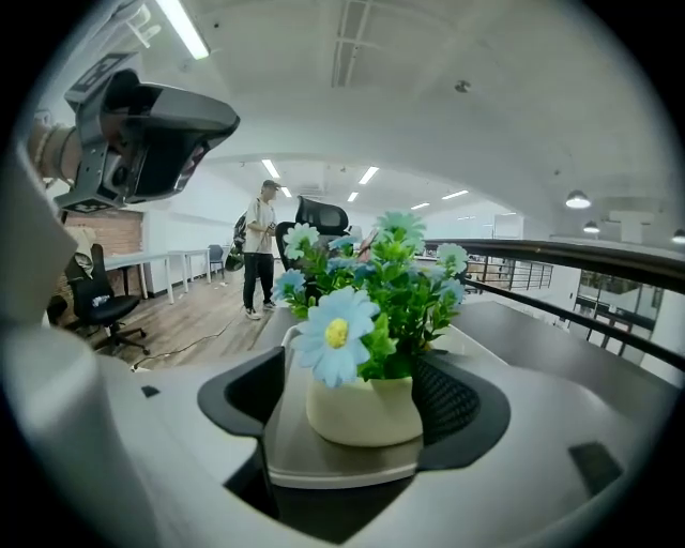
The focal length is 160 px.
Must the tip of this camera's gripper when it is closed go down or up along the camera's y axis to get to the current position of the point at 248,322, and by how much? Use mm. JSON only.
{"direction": "down", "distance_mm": 589}

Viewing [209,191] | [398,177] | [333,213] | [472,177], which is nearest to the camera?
[333,213]

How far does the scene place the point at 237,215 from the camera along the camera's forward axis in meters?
4.735

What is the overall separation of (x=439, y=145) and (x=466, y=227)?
141.09 inches

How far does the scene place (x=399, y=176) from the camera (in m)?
4.564

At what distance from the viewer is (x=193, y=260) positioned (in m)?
3.065

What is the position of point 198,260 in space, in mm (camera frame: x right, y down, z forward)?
(-3634, -251, 3245)

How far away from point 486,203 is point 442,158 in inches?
136.26

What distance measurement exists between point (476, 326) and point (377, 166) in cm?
250.0

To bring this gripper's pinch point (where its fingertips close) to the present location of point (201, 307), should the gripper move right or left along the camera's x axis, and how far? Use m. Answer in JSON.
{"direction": "left", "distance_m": 2.134}

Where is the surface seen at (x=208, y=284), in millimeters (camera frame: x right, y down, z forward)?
(-3114, 311, 3073)

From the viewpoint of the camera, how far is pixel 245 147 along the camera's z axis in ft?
5.753

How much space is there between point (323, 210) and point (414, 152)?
7.277ft

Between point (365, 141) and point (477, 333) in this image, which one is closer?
point (477, 333)

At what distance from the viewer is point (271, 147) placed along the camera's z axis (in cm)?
181.2

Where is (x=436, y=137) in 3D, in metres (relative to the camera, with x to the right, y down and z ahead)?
(1.497, -2.164, 1.972)

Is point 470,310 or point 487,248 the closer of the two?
point 470,310

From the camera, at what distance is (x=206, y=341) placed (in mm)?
1259

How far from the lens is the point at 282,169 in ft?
14.685

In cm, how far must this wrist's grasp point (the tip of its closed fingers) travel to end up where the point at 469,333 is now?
39.8

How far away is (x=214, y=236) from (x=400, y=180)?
230.67 inches

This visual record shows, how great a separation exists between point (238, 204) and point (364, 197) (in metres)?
4.308

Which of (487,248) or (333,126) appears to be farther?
(333,126)

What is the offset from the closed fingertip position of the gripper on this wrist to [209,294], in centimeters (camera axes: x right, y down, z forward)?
(-247.7, 39.5, 236.1)

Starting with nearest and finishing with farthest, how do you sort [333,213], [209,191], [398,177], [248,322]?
[333,213] < [248,322] < [209,191] < [398,177]

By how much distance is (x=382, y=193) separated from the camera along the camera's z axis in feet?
16.667

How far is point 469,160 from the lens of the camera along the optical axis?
210.9 centimetres
